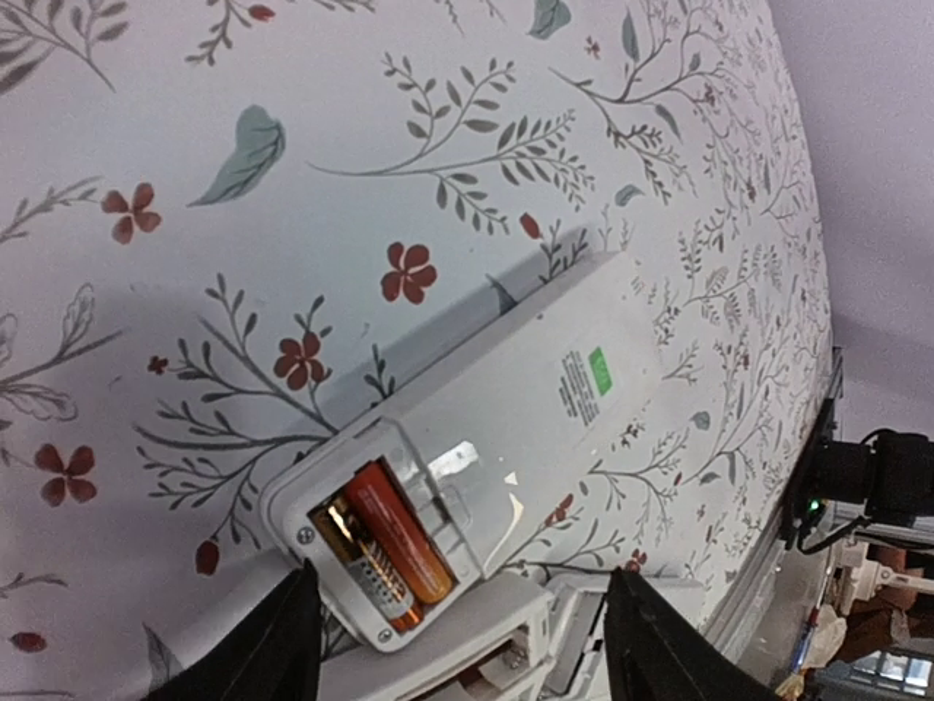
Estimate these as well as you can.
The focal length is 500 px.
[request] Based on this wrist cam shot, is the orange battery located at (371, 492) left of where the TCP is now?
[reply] yes
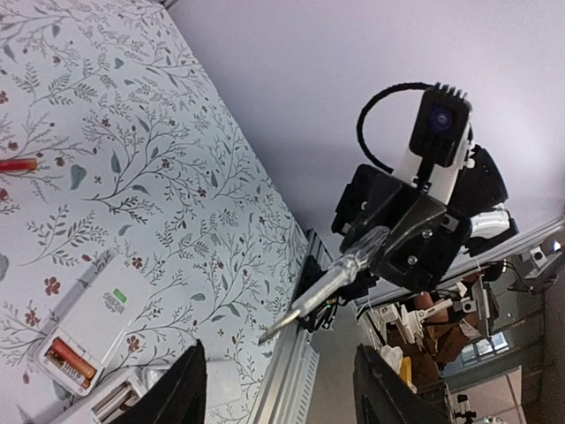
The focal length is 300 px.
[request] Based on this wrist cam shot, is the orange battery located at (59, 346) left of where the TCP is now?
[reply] yes
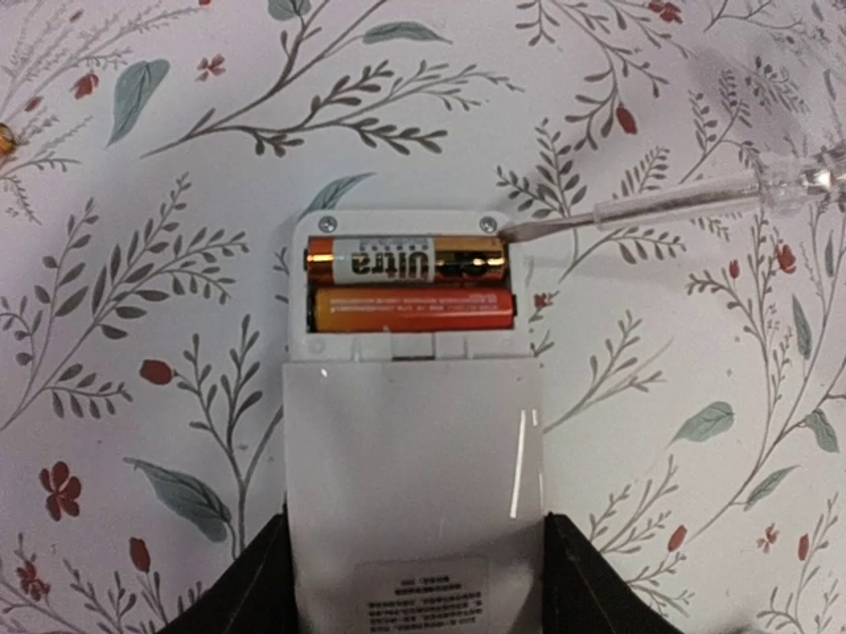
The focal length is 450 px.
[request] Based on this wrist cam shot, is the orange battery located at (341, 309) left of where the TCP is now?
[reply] yes
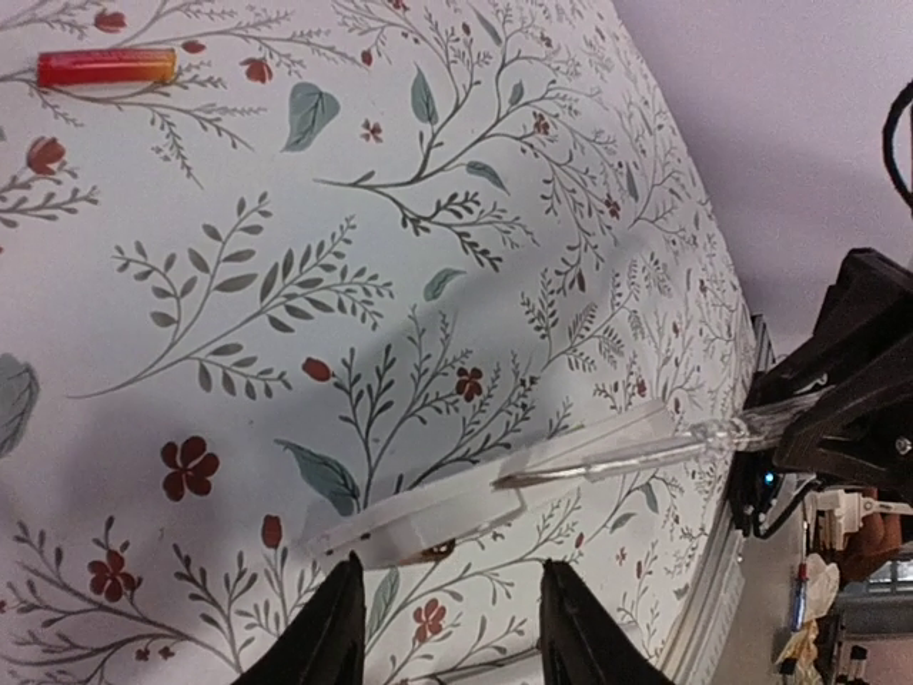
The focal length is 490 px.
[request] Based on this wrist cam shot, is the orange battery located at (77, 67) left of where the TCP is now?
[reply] yes
